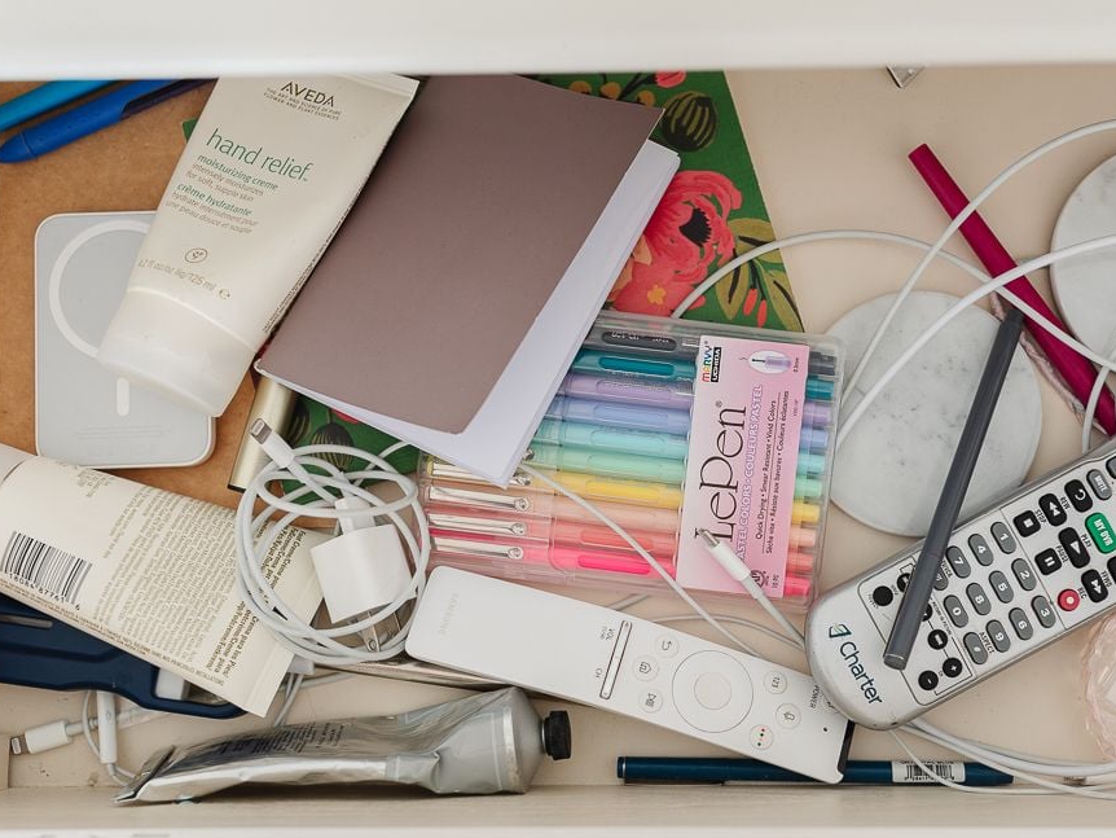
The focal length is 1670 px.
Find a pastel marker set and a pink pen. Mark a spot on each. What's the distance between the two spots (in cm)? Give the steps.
Pastel marker set: at (660, 465), depth ~ 59.8 cm
Pink pen: at (561, 508), depth ~ 59.8 cm
Gap in the image plane ~ 3.9 cm
Depth gap = 59.8 - 59.8 = 0.0 cm
Distance = sqrt(gap in the image plane**2 + depth gap**2) = sqrt(3.9**2 + 0.0**2) = 3.9 cm
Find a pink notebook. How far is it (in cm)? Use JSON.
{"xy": [473, 266], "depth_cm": 58.0}
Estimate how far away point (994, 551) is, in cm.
58.6
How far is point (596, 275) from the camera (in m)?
0.595
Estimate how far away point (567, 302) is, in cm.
59.3
